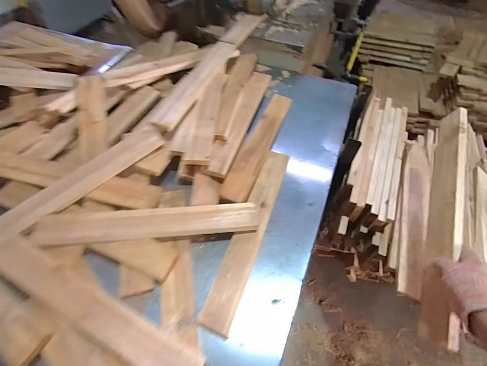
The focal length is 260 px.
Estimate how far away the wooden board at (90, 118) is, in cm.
78.4
